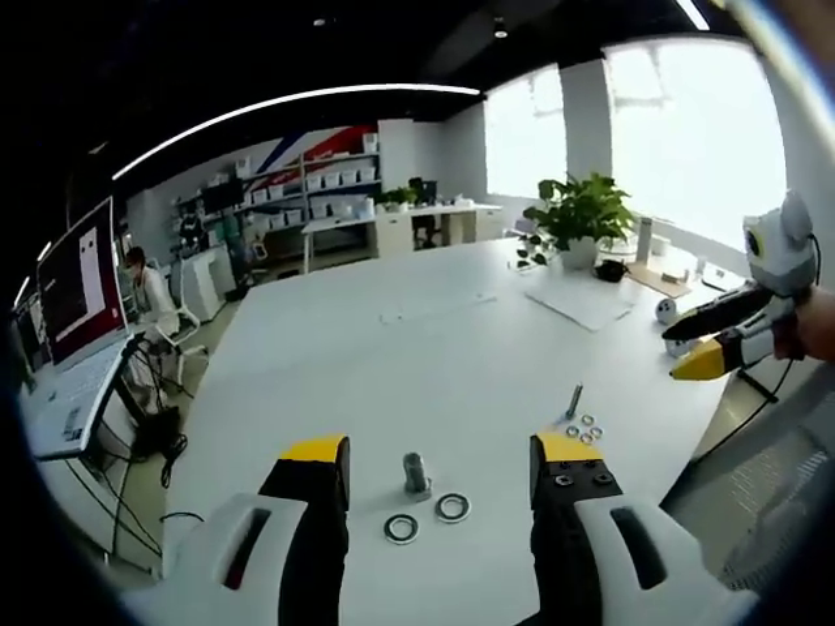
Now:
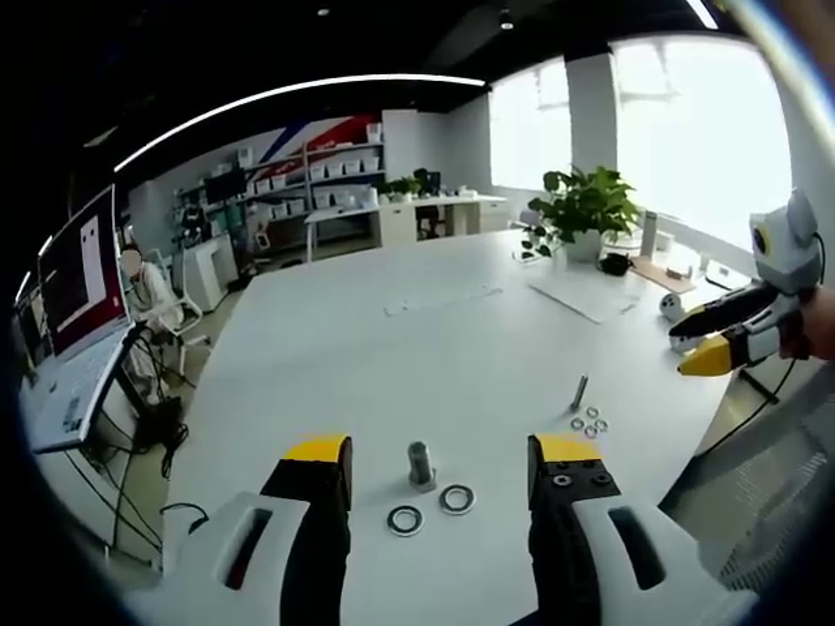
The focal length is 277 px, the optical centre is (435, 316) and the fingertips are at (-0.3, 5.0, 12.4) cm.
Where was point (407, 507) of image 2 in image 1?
[403, 516]
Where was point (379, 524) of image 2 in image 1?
[375, 532]
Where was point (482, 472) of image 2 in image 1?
[478, 481]
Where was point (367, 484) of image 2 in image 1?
[364, 493]
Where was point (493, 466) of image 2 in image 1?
[490, 474]
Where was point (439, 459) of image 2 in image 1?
[433, 469]
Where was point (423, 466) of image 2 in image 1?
[418, 476]
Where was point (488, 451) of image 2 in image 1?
[483, 460]
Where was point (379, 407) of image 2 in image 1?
[374, 417]
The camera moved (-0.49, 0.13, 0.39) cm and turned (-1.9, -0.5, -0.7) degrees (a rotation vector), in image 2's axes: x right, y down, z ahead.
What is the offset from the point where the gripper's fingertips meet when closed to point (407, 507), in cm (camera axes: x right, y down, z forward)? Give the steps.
Match in image 1: (403, 516)
Lens distortion: too large to triangulate
Depth by eye ≈ 23.5 cm
Right of the camera ≈ -2.9 cm
Down from the camera ≈ 19.8 cm
From the fingertips = (right, down, depth) − fingertips = (-2.9, 19.8, 23.5) − (-0.3, 5.0, 12.4) = (-2.6, 14.8, 11.1) cm
Between the fingers? no
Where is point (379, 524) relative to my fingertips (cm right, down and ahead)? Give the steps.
Match in image 1: (375, 532)
Lens distortion: too large to triangulate
Depth by eye ≈ 21.6 cm
Right of the camera ≈ -5.7 cm
Down from the camera ≈ 21.0 cm
From the fingertips = (right, down, depth) − fingertips = (-5.7, 21.0, 21.6) − (-0.3, 5.0, 12.4) = (-5.4, 16.0, 9.2) cm
Between the fingers? no
